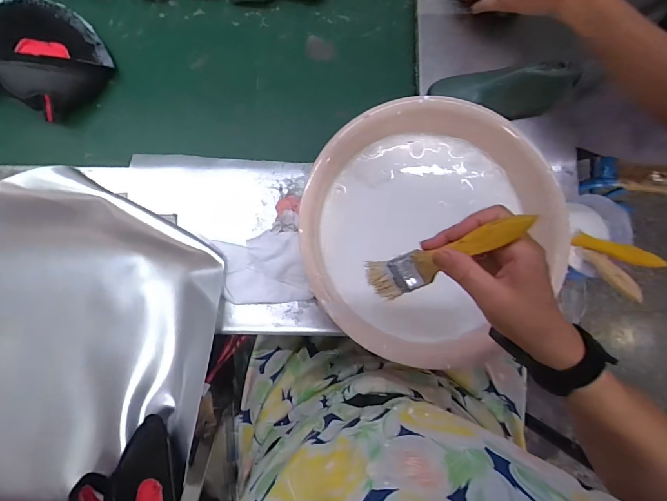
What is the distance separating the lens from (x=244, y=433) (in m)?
0.51

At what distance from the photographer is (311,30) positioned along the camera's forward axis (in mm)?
609

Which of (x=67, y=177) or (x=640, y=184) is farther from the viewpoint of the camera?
(x=640, y=184)

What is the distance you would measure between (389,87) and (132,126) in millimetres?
409

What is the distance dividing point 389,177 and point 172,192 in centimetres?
31.2

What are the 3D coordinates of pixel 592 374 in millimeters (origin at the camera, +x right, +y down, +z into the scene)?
(210, 101, 299)

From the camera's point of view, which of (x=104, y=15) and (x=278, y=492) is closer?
(x=278, y=492)

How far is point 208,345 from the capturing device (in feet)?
1.51

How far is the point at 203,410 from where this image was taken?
19.37 inches

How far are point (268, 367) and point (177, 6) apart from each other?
0.60 m

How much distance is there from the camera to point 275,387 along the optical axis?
20.88 inches

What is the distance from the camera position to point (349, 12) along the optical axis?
615 mm

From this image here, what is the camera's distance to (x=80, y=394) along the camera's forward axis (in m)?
0.49

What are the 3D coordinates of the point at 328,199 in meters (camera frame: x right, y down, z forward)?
(-0.007, -0.064, 0.468)

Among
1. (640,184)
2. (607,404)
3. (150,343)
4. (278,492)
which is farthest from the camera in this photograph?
(640,184)

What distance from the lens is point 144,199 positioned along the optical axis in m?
0.53

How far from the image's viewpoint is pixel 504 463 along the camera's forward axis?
256mm

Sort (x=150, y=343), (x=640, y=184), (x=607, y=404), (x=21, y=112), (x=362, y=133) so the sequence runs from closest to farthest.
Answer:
1. (x=607, y=404)
2. (x=362, y=133)
3. (x=150, y=343)
4. (x=21, y=112)
5. (x=640, y=184)

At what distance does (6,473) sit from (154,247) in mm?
340

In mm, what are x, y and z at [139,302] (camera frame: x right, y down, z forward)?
(-268, 71, 507)

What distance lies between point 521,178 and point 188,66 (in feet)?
1.75

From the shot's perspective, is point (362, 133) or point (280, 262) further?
point (280, 262)

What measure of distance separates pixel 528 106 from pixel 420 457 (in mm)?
504
